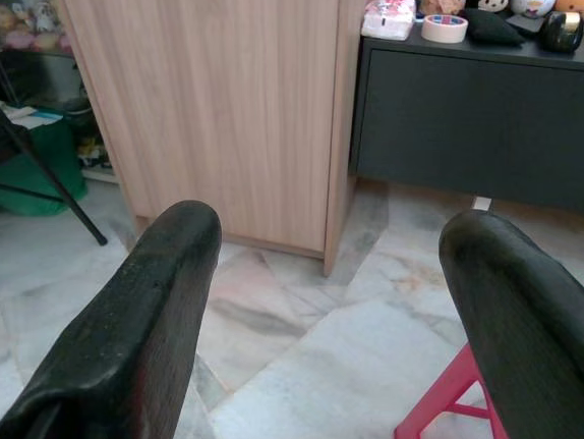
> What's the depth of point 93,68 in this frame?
85.9 cm
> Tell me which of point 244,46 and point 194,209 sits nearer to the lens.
point 194,209
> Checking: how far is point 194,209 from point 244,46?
70.6 cm
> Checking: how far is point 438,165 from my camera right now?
96.0 cm
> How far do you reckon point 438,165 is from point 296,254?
43.3 cm
